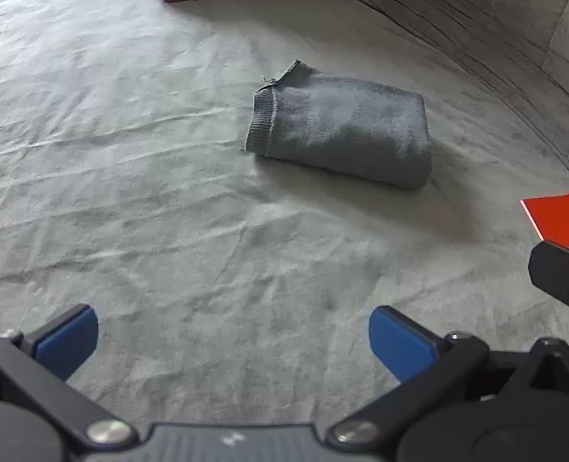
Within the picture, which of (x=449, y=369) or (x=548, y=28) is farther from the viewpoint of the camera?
(x=548, y=28)

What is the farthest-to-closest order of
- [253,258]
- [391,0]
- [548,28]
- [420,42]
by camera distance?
1. [391,0]
2. [420,42]
3. [548,28]
4. [253,258]

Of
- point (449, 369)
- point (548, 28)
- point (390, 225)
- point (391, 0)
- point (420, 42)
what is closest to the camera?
point (449, 369)

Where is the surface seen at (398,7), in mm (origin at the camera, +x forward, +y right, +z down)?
(788, 256, -469)

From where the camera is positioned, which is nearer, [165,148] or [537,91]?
[165,148]

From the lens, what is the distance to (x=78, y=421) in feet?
0.199

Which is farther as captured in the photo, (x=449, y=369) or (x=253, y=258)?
(x=253, y=258)

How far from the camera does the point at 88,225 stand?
1.185 ft

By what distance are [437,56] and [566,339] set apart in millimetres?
531

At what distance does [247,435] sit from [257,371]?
0.249 metres

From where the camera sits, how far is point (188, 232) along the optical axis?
37.6cm

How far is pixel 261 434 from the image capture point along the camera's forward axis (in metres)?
0.062

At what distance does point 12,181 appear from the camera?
379 millimetres

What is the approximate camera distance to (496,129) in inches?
22.05

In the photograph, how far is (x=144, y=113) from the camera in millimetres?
480

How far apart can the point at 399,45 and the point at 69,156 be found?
23.05 inches

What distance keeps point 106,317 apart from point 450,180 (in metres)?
0.402

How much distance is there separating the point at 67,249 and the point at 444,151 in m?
0.454

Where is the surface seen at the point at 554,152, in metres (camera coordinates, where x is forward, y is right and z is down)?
(0.548, 0.421, -0.112)

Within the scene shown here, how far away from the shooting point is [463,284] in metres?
0.384

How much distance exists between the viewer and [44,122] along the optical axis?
0.446 meters

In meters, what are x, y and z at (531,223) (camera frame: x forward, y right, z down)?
(0.453, 0.303, -0.005)

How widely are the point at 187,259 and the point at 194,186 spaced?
90 mm
